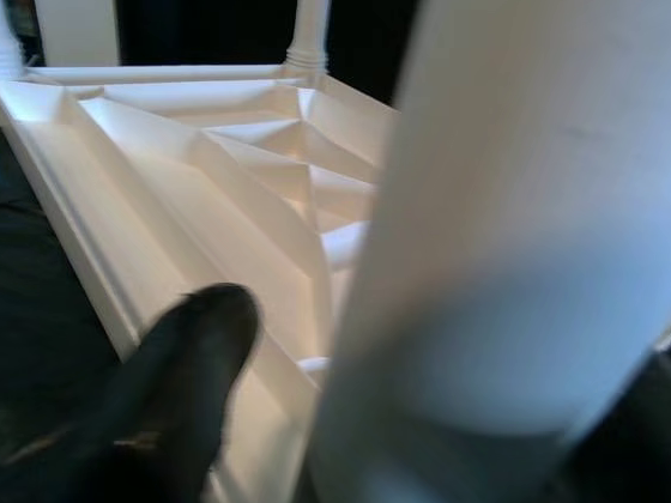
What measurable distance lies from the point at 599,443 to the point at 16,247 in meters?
0.287

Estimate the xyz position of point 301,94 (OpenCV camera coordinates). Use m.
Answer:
(-0.034, -0.154, 0.474)

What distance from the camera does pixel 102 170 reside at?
30.8cm

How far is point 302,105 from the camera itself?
0.467 meters

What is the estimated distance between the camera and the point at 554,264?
0.052 metres

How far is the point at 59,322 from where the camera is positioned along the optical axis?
218mm

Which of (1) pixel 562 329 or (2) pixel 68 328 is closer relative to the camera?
(1) pixel 562 329

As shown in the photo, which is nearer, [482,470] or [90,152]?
[482,470]

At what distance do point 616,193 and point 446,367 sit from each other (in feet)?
0.087

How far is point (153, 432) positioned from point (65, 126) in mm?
366

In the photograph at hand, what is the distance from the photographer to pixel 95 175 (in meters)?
0.302

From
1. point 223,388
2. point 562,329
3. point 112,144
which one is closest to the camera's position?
point 562,329

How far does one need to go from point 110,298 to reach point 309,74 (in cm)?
36.4

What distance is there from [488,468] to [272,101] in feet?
1.525

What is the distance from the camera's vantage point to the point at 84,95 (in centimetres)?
38.7

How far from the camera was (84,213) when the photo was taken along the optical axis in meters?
0.260

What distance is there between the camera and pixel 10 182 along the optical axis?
1.035 feet

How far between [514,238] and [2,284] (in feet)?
0.843

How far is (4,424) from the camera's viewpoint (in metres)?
0.173

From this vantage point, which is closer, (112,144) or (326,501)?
(326,501)

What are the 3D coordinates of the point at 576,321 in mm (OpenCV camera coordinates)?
(27, 8, 54)

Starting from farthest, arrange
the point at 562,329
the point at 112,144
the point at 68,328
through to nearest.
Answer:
the point at 112,144 > the point at 68,328 > the point at 562,329

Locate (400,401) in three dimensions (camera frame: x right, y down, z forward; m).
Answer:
(0.008, 0.019, 0.060)
